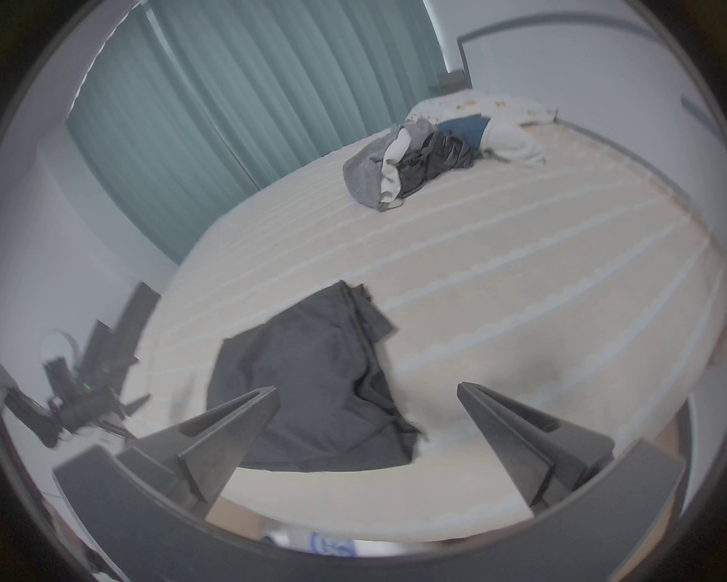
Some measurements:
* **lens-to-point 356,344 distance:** 0.204 m.
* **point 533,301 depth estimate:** 0.169 m.
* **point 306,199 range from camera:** 0.591 m.
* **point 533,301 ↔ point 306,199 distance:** 0.638 m.
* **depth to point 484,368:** 0.156 m.
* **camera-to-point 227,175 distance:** 1.289 m.
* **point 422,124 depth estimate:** 0.319 m.
